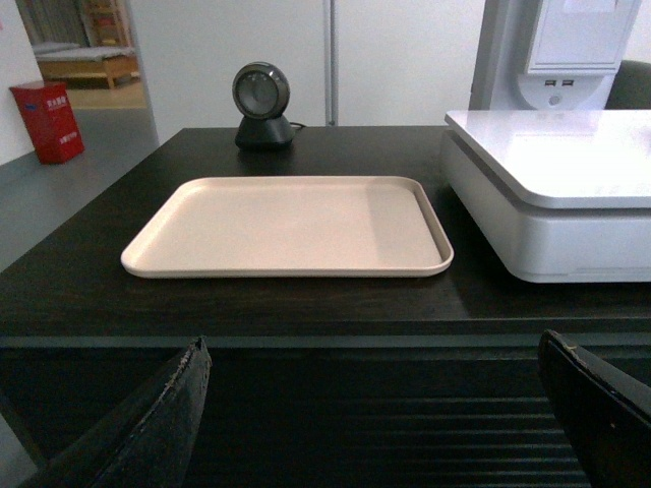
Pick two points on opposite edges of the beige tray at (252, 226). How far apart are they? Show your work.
Actual size ≈ 30.5 cm
Edges: (144, 227), (439, 226)
Apparent size = √((439 - 144)² + (227 - 226)²) = 295 px
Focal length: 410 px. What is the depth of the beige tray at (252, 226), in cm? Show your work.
Distance from the camera = focal length × actual size / apparent size = 410 × 30.5 / 295 = 42.4 cm
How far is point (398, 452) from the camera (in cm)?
38.0
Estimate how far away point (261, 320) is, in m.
0.32
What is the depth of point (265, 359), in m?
0.33
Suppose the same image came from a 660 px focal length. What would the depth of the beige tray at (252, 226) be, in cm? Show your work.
Distance from the camera = focal length × actual size / apparent size = 660 × 30.5 / 295 = 68.2 cm
